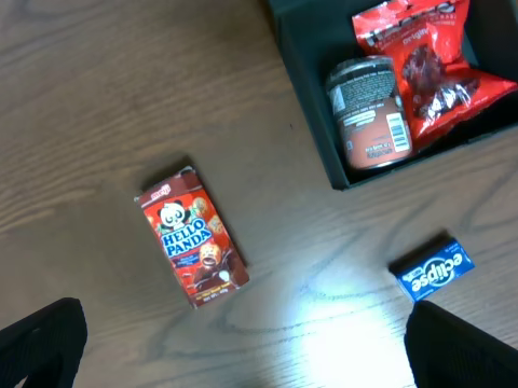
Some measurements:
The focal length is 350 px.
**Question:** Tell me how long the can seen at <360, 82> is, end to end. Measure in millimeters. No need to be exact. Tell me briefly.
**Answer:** The object referred to as the can seen at <360, 82> is roughly 106 millimeters long.

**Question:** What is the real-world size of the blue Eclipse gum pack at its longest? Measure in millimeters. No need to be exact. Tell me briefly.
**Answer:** The longest side of the blue Eclipse gum pack is approximately 76 millimeters.

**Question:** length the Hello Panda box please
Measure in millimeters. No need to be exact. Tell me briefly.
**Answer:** The longest measurement of the Hello Panda box is around 141 millimeters.

